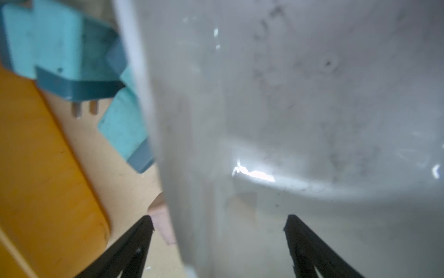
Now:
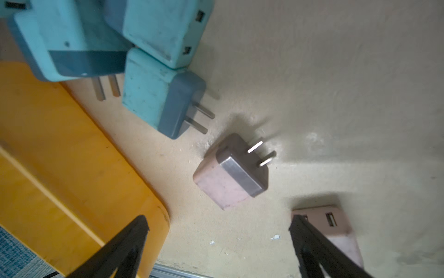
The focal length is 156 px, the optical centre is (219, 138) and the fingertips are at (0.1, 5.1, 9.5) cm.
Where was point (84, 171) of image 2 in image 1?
[27, 177]
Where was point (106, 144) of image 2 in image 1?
[62, 148]
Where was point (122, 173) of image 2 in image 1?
[70, 183]
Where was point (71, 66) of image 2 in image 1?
[57, 87]
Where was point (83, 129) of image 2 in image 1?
[42, 129]
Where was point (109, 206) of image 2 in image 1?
[44, 220]
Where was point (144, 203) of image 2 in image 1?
[86, 219]
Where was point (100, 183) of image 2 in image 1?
[42, 192]
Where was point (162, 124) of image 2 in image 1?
[132, 158]
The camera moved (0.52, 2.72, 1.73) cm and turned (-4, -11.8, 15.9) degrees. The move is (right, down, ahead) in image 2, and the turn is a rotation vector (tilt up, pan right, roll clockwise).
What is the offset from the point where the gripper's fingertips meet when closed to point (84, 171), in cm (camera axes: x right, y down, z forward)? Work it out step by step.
In image 1: (27, 177)
Lens distortion: small
Without the rotation = (27, 177) rotated by (4, 11.8, -15.9) degrees = (107, 197)
Disparity in y = 197 − 171 = 26 px
Pixels from centre = 197 − 138 = 59 px
Depth = (focal length × move down − pixels from centre × move ahead) / disparity = (156 × 2.72 − 59 × 1.73) / 26 = (424.32 − 102.07) / 26 = 322.25 / 26 = 12.4 cm
Right of the camera = (x − centre x) × depth / focal length = (84 − 219) × 12.4 / 156 = -10.7 cm
Down from the camera = (y − centre y) × depth / focal length = (171 − 138) × 12.4 / 156 = 2.6 cm
From the fingertips = (right, down, depth) − fingertips = (-10.7, 2.6, 12.4) − (0.1, 5.1, 9.5) = (-10.8, -2.5, 2.9) cm
Between the fingers? no
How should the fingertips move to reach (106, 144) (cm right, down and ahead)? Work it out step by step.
In image 1: (62, 148)
Lens distortion: small
Without the rotation = (62, 148) rotated by (4, 11.8, -15.9) degrees = (123, 168)
Disparity in y = 168 − 144 = 24 px
Pixels from centre = 168 − 138 = 30 px
Depth = (focal length × move down − pixels from centre × move ahead) / disparity = (156 × 2.72 − 30 × 1.73) / 24 = (424.32 − 51.9) / 24 = 372.42 / 24 = 15.5 cm
Right of the camera = (x − centre x) × depth / focal length = (106 − 219) × 15.5 / 156 = -11.2 cm
Down from the camera = (y − centre y) × depth / focal length = (144 − 138) × 15.5 / 156 = 0.6 cm
From the fingertips = (right, down, depth) − fingertips = (-11.2, 0.6, 15.5) − (0.1, 5.1, 9.5) = (-11.3, -4.5, 6.0) cm
Between the fingers? no
